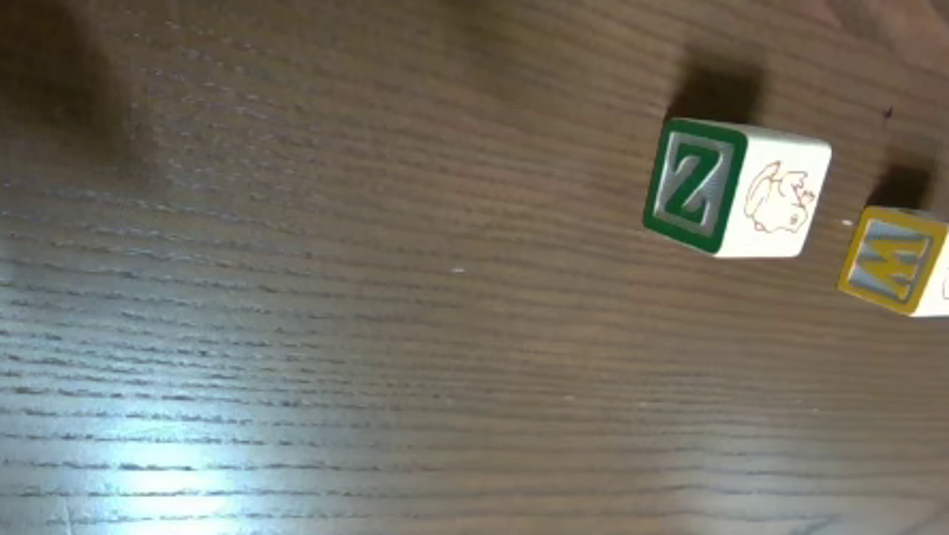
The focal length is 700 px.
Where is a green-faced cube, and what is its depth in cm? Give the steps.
Pixel: (738, 180)
Endpoints: (654, 173), (815, 208)
Size in pixels = √((815 − 654)² + (208 − 173)²) = 165 px
Physical size ≈ 4.1 cm
Depth = focal length × physical size ÷ size in pixels = 700 × 4.1 ÷ 165 = 17.4 cm
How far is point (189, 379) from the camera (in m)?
0.156
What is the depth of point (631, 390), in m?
0.219
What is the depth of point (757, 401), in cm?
25.1
